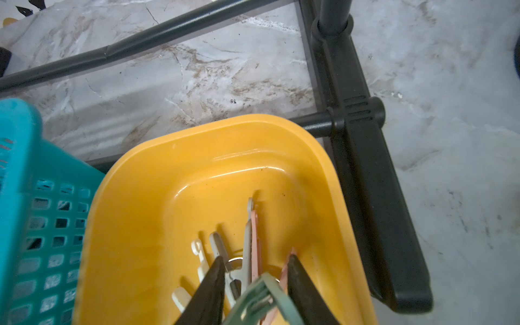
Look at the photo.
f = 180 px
Which way is the yellow tray near x=174, y=192 from the fingertips, left or right, and how far?
A) left: 81mm
B) right: 81mm
A)
how far left or right do the fingers have to go to be in line with the teal basket near x=49, y=184
A) left: 133mm
B) right: 133mm
A)
After a 200mm push forward along its pointing axis, is the end effector still shy of the yellow tray near x=174, y=192?
A) No
B) Yes
A)
I need the approach-axis distance from the fingertips to the teal basket near x=49, y=184.
A) 17mm
B) 140mm
C) 34mm
D) 69mm
C)
For the hand to aim right at the teal basket near x=49, y=184, up or down according to its camera?
A) down
B) up
B)
